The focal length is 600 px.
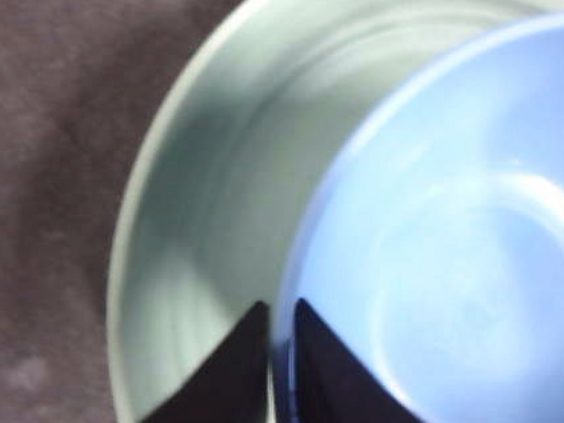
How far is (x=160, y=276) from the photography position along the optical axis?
0.494ft

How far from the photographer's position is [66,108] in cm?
16.2

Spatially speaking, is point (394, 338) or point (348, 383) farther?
point (394, 338)

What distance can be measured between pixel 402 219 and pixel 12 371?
108 mm

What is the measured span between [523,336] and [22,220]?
5.51 inches

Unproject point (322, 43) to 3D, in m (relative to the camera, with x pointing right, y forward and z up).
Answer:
(0.011, 0.164, 0.046)

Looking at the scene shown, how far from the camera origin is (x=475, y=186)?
16.5cm

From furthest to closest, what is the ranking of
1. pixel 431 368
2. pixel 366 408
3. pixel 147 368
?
pixel 431 368
pixel 147 368
pixel 366 408

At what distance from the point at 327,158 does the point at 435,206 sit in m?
0.033

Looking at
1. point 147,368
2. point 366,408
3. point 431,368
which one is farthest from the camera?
point 431,368

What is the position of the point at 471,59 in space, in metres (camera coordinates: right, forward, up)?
(0.038, 0.120, 0.030)

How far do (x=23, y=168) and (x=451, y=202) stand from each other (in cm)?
11.5

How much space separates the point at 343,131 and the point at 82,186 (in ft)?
0.243

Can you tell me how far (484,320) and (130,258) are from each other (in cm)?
9.8

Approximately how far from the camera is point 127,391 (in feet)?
0.462

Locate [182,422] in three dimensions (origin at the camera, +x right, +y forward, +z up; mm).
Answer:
(-13, 80, -27)

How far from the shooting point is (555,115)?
15.0cm

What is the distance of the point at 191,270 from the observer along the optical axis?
15.6cm

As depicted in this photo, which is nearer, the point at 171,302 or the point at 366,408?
the point at 366,408

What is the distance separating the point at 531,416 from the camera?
168 mm

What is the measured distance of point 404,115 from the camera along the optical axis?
0.126m

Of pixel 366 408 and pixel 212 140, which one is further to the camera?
pixel 212 140

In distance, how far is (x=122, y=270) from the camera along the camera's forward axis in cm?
14.1
